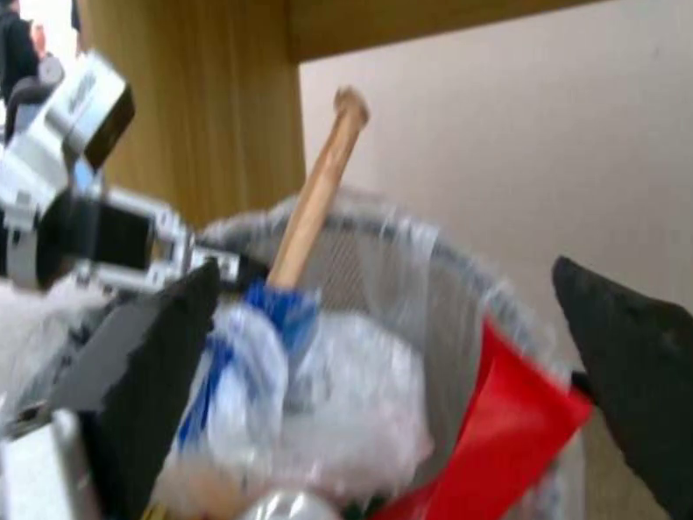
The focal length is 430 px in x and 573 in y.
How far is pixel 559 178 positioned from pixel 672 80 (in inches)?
8.16

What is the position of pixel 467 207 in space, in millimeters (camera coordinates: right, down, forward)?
(267, -86, 927)

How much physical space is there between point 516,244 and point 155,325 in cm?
89.5

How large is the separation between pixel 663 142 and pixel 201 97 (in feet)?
2.611

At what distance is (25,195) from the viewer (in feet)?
0.644

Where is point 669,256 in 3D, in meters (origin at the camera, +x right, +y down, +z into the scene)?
(0.588, -0.005, 0.747)

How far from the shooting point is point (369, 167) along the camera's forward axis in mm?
1029

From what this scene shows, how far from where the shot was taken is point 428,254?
8.91 inches

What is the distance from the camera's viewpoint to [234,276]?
0.236 meters

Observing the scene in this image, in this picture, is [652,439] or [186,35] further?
[186,35]

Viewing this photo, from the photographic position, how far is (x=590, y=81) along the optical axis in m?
0.753

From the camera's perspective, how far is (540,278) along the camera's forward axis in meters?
0.874

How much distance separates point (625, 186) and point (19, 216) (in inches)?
34.48

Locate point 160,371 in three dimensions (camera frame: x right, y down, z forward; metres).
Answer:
(-0.038, 0.017, 0.087)

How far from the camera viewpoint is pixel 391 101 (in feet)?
3.161

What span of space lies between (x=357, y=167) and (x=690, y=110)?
0.654 metres

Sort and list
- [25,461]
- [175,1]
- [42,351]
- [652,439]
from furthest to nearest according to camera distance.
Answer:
[175,1] → [42,351] → [652,439] → [25,461]

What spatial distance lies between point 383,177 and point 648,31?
0.543m

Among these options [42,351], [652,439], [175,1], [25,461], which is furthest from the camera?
[175,1]

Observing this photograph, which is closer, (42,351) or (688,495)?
(688,495)

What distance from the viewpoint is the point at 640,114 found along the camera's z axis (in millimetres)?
725

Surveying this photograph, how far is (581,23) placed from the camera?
0.739 m

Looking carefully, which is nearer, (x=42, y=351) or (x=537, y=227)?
(x=42, y=351)
